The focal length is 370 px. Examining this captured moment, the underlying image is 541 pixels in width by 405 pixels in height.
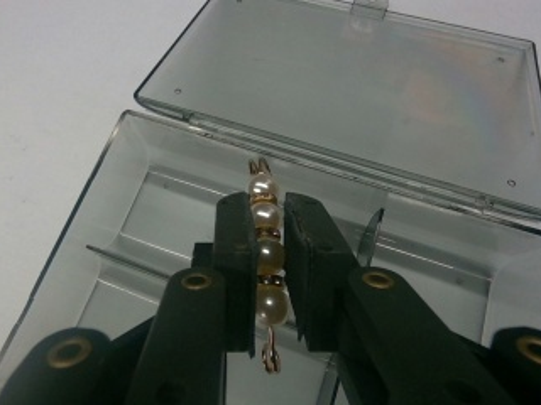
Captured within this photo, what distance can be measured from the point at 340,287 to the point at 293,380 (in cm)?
10.6

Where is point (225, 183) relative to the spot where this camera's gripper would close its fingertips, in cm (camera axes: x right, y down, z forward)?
(-2.1, -1.7, 7.7)

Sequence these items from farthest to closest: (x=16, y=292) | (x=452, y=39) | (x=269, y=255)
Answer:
(x=452, y=39) → (x=16, y=292) → (x=269, y=255)

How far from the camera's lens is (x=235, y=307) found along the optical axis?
0.248 ft

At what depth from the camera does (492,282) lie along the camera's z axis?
17.8 cm

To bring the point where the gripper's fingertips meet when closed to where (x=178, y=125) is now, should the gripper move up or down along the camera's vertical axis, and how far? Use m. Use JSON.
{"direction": "up", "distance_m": 0.040}

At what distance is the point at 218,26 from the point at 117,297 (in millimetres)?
160

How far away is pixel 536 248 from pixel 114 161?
0.587 ft

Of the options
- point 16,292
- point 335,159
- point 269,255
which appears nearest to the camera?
point 269,255

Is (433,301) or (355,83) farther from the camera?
(355,83)

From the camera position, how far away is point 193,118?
6.14 inches

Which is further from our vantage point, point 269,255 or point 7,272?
point 7,272

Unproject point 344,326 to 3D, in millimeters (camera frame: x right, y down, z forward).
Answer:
(14, 25, 75)

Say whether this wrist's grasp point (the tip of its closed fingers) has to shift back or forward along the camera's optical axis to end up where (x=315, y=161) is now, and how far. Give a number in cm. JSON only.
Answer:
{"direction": "forward", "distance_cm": 4.0}

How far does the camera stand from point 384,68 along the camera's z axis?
0.205 m

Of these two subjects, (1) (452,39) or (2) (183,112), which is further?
(1) (452,39)

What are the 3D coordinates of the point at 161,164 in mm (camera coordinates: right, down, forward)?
(-59, -21, 194)

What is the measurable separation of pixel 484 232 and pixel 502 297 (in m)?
0.036

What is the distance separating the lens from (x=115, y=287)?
0.174 m

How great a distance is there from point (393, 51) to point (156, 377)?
212mm

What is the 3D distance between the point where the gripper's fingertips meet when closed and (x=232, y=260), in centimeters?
3.7

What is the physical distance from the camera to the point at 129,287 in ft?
0.572

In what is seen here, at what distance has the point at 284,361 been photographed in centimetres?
16.5

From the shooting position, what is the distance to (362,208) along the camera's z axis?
6.84 inches

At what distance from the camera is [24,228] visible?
186 mm

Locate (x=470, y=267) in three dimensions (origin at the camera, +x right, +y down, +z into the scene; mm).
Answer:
(92, 30, 180)

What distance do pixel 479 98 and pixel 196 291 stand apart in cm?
19.2
